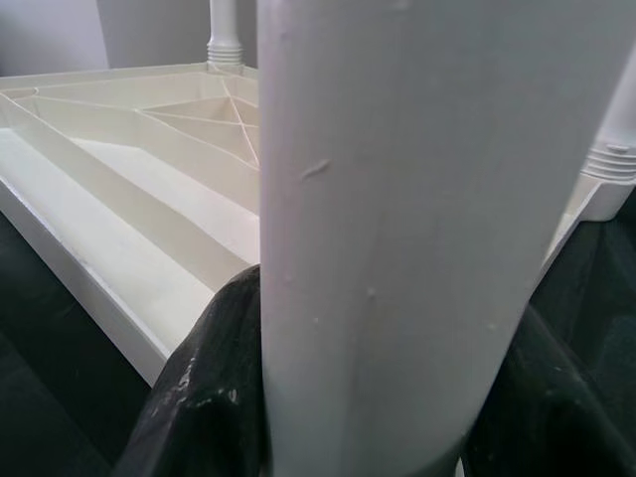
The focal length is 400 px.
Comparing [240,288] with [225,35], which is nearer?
[240,288]

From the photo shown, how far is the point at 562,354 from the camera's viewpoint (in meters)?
0.058

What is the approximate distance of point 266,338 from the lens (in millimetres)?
60

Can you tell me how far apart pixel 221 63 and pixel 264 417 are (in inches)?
17.52

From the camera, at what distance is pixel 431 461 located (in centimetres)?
6.1

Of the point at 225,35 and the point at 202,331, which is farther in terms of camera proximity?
the point at 225,35

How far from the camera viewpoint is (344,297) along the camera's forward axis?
52mm

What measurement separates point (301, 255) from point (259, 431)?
0.030m

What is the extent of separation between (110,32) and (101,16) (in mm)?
21

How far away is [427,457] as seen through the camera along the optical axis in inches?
2.37

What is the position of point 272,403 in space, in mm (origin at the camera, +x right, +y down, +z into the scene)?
(-7, 26, 62)

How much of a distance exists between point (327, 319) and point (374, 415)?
0.016 meters

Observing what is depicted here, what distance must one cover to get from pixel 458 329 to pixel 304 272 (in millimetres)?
22

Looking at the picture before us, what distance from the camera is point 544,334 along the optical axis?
0.198 feet

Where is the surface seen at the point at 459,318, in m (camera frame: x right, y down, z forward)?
(0.019, 0.011, 0.053)

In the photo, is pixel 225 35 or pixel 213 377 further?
pixel 225 35

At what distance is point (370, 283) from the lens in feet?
0.168

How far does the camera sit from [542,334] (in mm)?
60

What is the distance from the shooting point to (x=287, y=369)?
5.8 cm

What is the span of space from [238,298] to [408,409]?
0.032 metres

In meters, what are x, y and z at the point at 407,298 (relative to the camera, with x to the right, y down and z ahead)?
(0.012, 0.008, 0.051)
